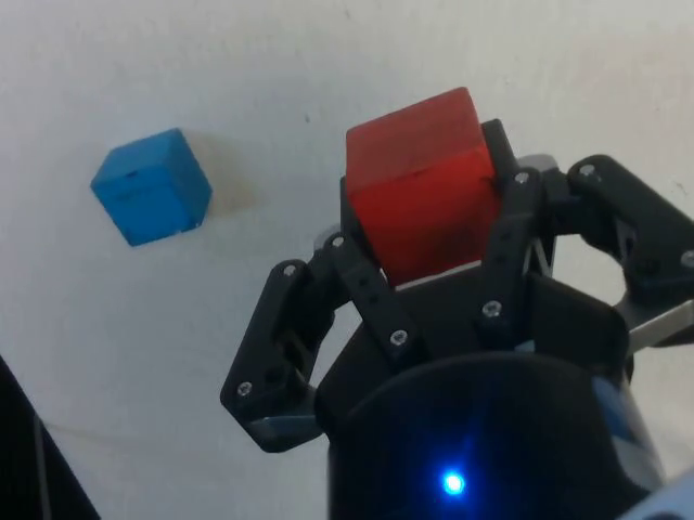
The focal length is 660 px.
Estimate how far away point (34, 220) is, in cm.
47.5
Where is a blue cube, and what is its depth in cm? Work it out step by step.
Position in the image: (151, 187)
Opposite edges: (107, 214), (199, 164)
Size in the image = sqrt((199 - 107)^2 + (214 - 164)^2) = 105 px
Actual size: about 6.8 cm
Distance = focal length * actual size / size in the image = 660 * 6.8 / 105 = 42.7 cm
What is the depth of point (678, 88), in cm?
41.2
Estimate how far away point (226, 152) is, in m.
0.44
